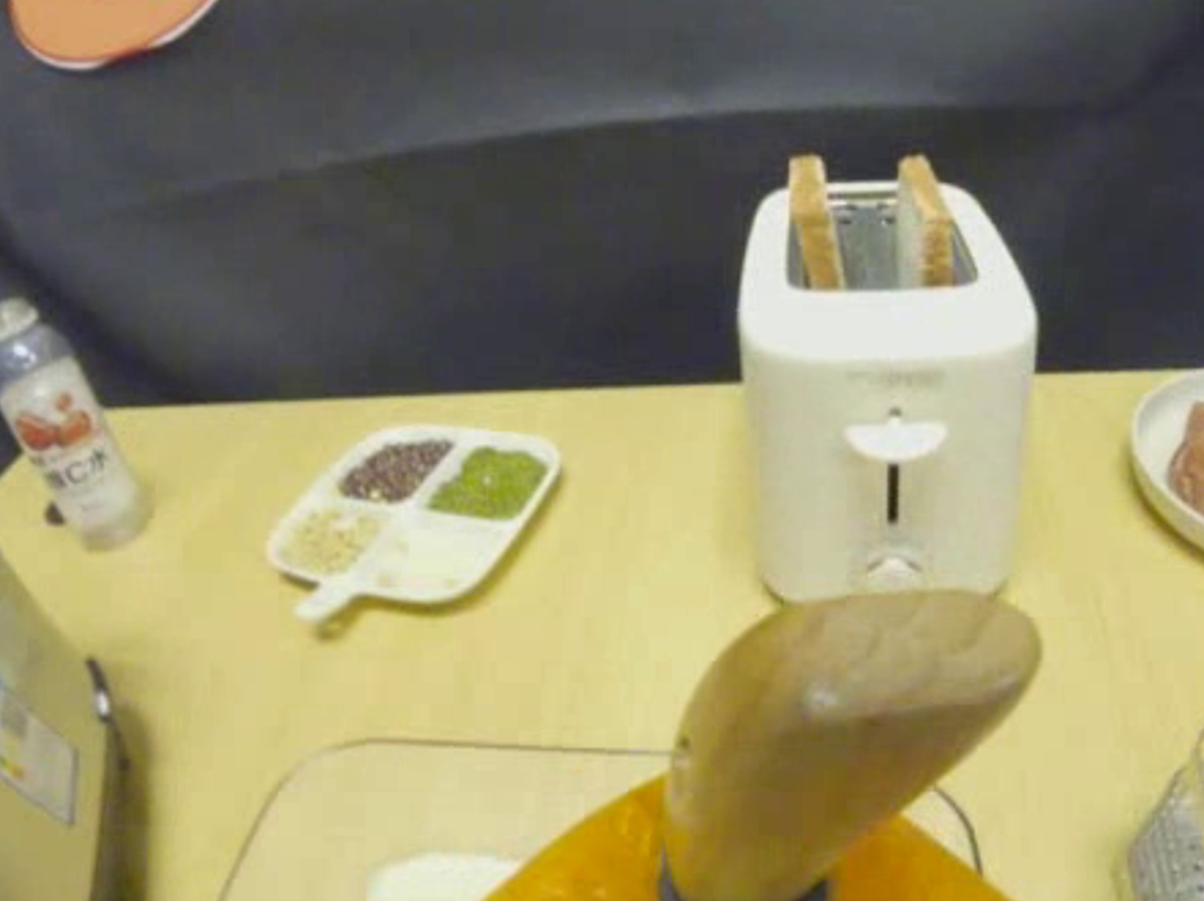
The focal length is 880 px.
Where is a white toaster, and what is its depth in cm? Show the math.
Position in the image: (880, 361)
Opposite edges: (746, 394), (1030, 381)
Span in pixels = sqrt((1030 - 746)^2 + (394 - 381)^2) = 284 px
Physical span ≈ 11.8 cm
Depth = focal length * physical span / span in pixels = 880 * 11.8 / 284 = 36.6 cm
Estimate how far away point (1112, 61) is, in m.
0.591
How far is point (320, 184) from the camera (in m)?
0.655
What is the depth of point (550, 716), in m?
0.379
